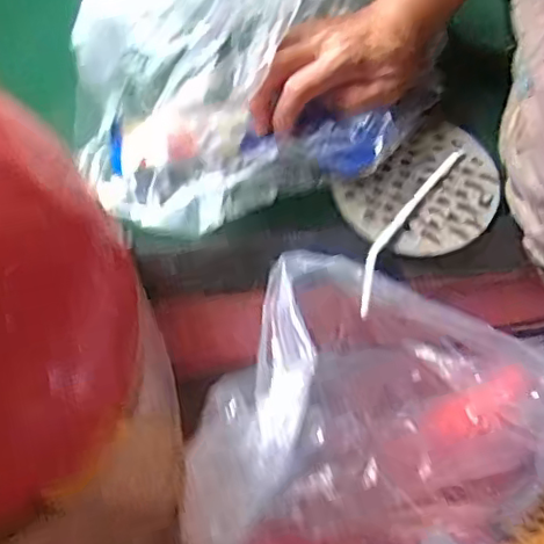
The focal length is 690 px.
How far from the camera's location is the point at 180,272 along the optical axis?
1.449 feet

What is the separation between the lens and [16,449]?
11.60 inches

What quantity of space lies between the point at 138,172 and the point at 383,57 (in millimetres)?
179

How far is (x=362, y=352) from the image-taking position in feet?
1.512

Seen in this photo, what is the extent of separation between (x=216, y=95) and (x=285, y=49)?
5.5cm

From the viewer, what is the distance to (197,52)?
442mm

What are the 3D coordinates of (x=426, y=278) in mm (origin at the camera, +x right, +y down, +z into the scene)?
(102, 4, 472)

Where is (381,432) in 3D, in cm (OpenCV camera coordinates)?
(6.9, 10.3, 45.5)

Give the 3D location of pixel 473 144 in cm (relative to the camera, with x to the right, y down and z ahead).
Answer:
(13.9, -8.9, 49.3)

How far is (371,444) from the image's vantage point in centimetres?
45.0

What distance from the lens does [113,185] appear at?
451 millimetres

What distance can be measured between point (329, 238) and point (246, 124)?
0.101 meters

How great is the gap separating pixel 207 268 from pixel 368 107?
0.151 metres

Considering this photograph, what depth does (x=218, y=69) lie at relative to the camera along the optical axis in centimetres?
44.0

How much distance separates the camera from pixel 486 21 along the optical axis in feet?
1.771

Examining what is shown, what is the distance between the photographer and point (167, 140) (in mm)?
468

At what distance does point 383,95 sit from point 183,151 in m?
0.138

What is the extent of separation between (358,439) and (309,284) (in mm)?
104
